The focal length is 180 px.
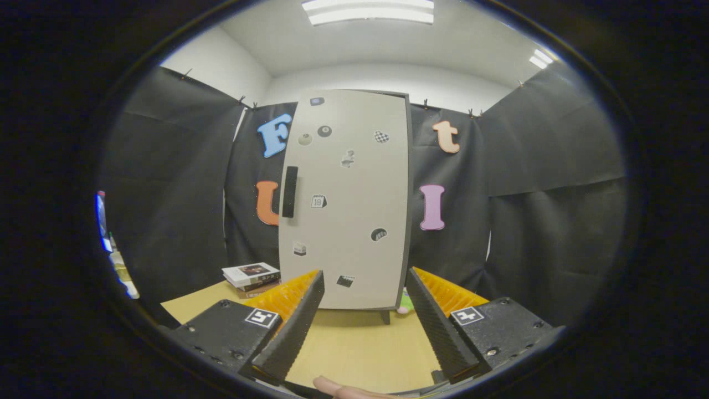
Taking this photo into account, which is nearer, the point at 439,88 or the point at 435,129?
the point at 435,129

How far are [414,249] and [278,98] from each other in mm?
2110

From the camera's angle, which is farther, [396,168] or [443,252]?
[443,252]

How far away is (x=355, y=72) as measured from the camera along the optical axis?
1.469 metres

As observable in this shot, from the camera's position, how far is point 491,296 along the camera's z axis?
2.625 feet

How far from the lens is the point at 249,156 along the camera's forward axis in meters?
1.021

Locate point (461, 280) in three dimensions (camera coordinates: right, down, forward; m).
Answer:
(0.684, 0.571, 0.987)

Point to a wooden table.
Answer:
[355, 344]

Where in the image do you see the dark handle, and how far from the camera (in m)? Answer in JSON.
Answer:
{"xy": [289, 191], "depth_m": 0.480}

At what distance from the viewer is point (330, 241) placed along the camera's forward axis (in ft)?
1.639

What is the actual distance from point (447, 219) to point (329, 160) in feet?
2.701

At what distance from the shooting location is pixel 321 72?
1.505 meters

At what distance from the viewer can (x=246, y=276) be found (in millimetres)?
593

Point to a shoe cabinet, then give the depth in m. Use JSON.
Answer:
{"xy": [346, 200], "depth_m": 0.500}

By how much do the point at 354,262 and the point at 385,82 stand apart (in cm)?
188.2

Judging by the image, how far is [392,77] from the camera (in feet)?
4.661

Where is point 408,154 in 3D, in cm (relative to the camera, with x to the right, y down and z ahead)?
(14.2, -17.3, 49.9)

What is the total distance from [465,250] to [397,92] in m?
1.058

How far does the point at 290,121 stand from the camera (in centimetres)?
104.1
